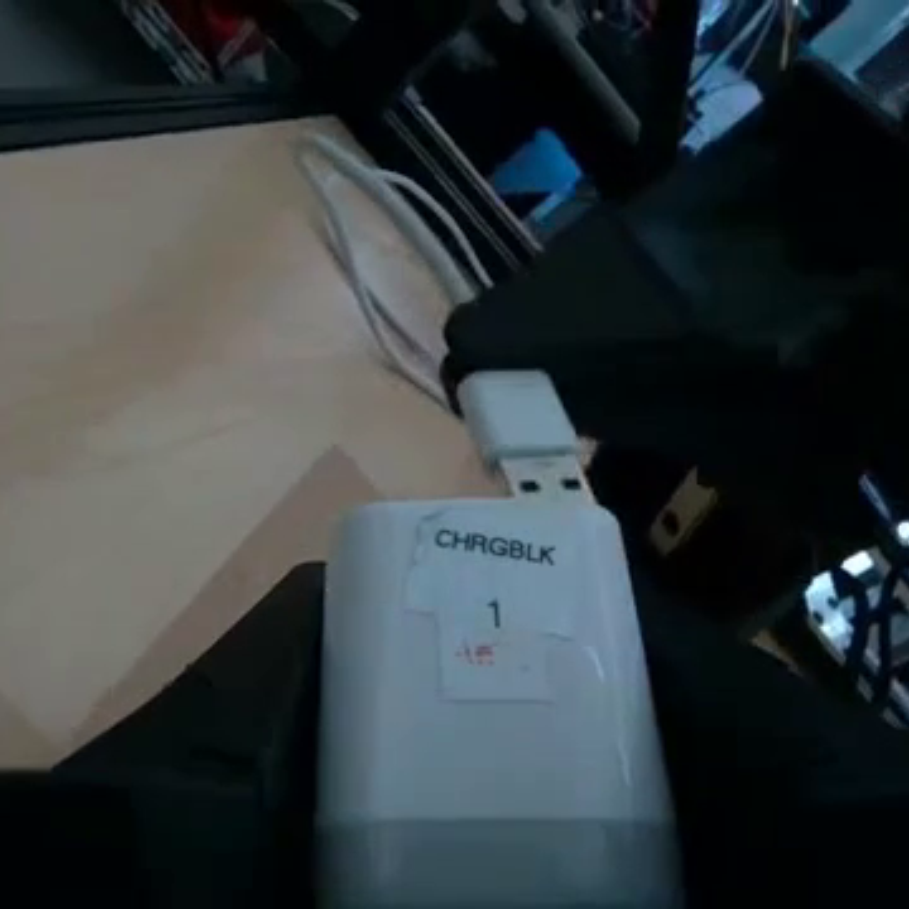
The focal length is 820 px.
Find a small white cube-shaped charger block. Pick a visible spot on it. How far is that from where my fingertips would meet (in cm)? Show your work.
Where the fingertips would meet: at (462, 597), depth ≈ 10.9 cm
Small white cube-shaped charger block: at (493, 796), depth ≈ 6.8 cm
Forward = object depth − fingertip depth = 6.8 − 10.9 = -4.1 cm
Right of the fingertips ≈ -0.1 cm
Down from the fingertips ≈ 1.0 cm
Total distance = √(forward² + right² + down²) = √((-4.1)² + (-0.1)² + 1.0²) = 4.2 cm
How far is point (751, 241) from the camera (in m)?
0.126
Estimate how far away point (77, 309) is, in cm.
19.6
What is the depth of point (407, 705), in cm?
7.2
